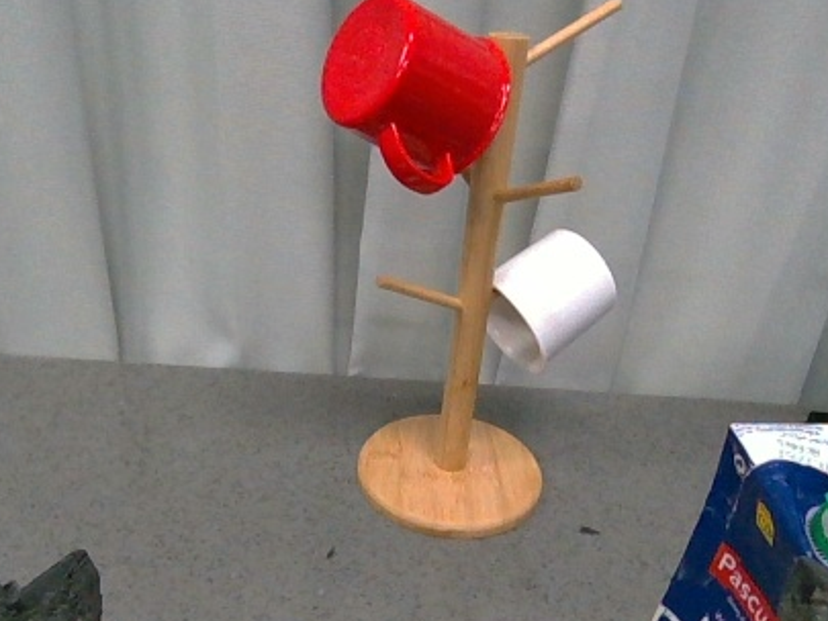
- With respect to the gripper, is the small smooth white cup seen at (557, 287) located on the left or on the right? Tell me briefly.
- Right, as far as I can tell.
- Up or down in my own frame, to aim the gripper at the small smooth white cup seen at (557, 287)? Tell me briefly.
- Move the gripper down.
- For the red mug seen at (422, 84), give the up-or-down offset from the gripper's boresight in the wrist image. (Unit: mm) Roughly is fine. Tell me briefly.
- 18 mm up in the wrist view.
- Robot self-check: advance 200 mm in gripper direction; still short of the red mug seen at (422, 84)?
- Yes.
